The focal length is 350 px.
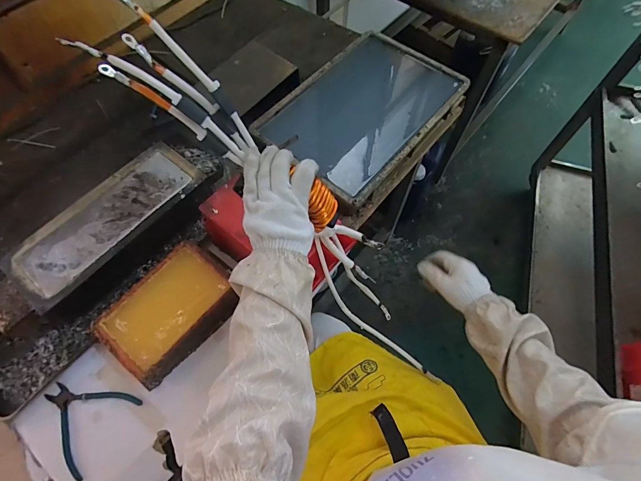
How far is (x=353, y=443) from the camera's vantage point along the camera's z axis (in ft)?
1.737

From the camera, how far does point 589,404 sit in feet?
1.267

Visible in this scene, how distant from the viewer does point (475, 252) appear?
1.498 m

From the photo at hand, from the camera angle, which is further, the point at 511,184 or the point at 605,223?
the point at 511,184

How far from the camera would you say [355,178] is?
0.683m

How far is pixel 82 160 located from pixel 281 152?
58.6 centimetres

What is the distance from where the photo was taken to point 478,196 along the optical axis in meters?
1.641

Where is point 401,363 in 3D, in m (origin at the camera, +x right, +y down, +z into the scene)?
(0.145, 0.220, 0.624)

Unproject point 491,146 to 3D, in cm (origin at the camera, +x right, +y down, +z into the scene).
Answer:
(86.5, -47.6, 176.8)

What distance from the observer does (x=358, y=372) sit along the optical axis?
61.2 cm

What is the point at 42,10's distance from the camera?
2.539ft

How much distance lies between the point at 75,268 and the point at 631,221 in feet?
4.687

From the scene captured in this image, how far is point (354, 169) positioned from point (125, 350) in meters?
0.509

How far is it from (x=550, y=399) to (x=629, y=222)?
0.960 meters

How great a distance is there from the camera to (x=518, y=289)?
1.321 m

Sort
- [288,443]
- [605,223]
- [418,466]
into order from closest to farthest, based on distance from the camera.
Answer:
[418,466] → [288,443] → [605,223]

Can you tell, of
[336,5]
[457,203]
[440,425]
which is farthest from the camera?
[457,203]

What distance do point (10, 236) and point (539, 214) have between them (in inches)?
66.27

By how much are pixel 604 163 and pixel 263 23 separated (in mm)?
1108

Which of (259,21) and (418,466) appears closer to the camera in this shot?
(418,466)

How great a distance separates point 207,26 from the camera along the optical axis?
1010 mm

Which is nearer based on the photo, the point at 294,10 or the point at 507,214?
the point at 294,10

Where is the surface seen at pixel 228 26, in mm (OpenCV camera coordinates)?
(-265, -615, 1005)
